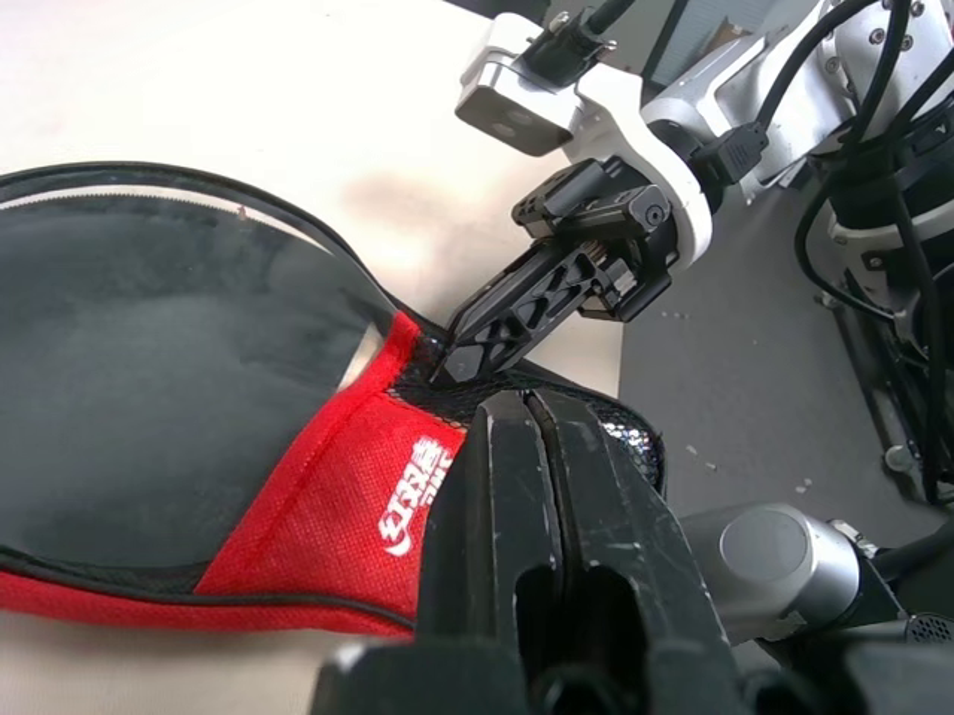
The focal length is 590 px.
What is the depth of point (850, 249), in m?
0.267
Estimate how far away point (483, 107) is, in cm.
20.4
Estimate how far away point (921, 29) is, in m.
0.212
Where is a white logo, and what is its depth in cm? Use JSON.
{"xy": [425, 469], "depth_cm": 20.3}
